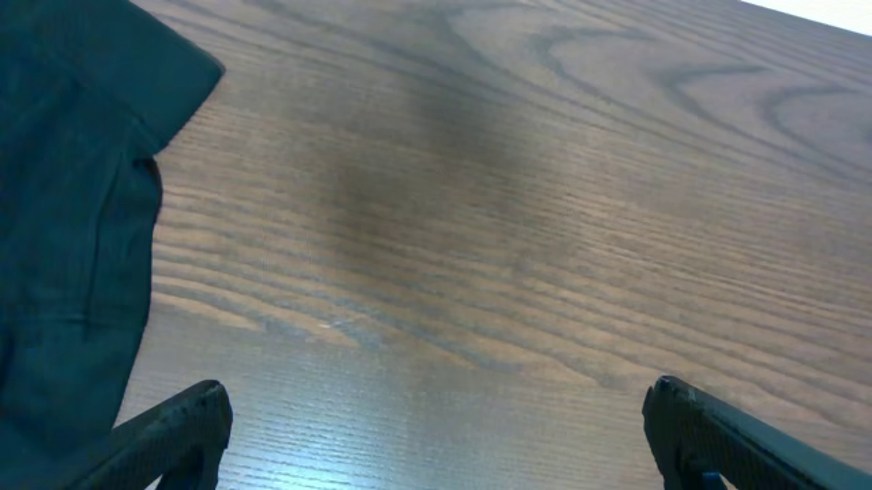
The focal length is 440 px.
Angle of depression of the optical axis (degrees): 75
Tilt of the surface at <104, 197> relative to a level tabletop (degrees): 3
